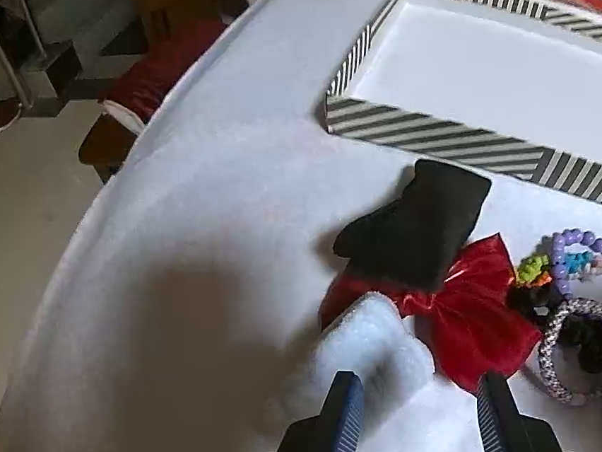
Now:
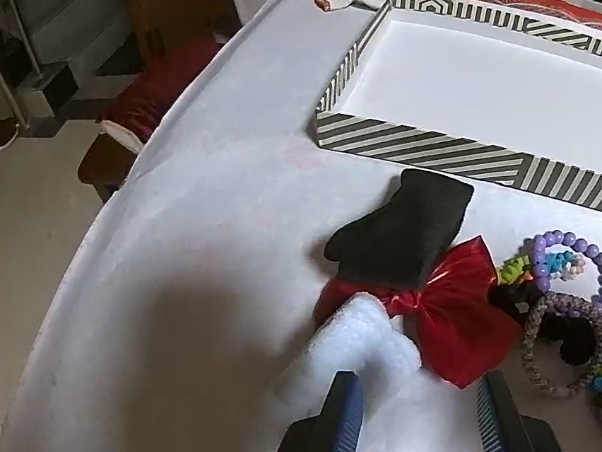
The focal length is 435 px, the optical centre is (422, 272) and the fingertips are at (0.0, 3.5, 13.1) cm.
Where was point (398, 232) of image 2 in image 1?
[411, 228]
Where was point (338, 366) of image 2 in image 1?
[343, 368]
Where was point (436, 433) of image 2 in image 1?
[448, 443]
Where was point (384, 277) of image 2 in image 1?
[396, 276]
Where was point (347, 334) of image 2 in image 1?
[357, 337]
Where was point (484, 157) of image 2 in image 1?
[502, 149]
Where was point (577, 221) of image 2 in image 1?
[597, 219]
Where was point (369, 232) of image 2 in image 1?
[381, 226]
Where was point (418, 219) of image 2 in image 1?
[433, 214]
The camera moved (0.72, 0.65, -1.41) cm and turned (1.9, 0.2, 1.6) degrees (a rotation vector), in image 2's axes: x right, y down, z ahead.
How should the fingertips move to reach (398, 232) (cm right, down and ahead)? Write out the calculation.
Match in image 1: (411, 228)
Lens distortion: small
With the camera's turn undone = (411, 228) rotated by (-1.9, -0.2, -1.6) degrees = (408, 243)
Shift in y = 243 - 232 = 11 px
Pixels from centre = 243 - 272 = -29 px
Depth = (focal length * move down - pixels from centre * move ahead) / shift = (435 * 0.65 - (-29) * (-1.41)) / 11 = (282.75 - 40.89) / 11 = 241.86 / 11 = 22.0 cm
Right of the camera = (x - centre x) * depth / focal length = (398 - 422) * 22.0 / 435 = -1.2 cm
Down from the camera = (y - centre y) * depth / focal length = (232 - 272) * 22.0 / 435 = -2.0 cm
From the fingertips = (right, down, depth) - fingertips = (-1.2, -2.0, 22.0) - (0.0, 3.5, 13.1) = (-1.2, -5.5, 8.9) cm
Between the fingers? no
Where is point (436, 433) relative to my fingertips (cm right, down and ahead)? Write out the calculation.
Match in image 1: (448, 443)
Lens distortion: small
With the camera's turn undone = (448, 443) rotated by (-1.9, -0.2, -1.6) degrees = (452, 459)
Shift in y = 459 - 433 = 26 px
Pixels from centre = 459 - 272 = 187 px
Depth = (focal length * move down - pixels from centre * move ahead) / shift = (435 * 0.65 - 187 * (-1.41)) / 26 = (282.75 - (-263.67)) / 26 = 546.42 / 26 = 21.0 cm
Right of the camera: about 0.7 cm
Down from the camera: about 8.2 cm
From the fingertips = (right, down, depth) - fingertips = (0.7, 8.2, 21.0) - (0.0, 3.5, 13.1) = (0.7, 4.7, 7.9) cm
Between the fingers? no
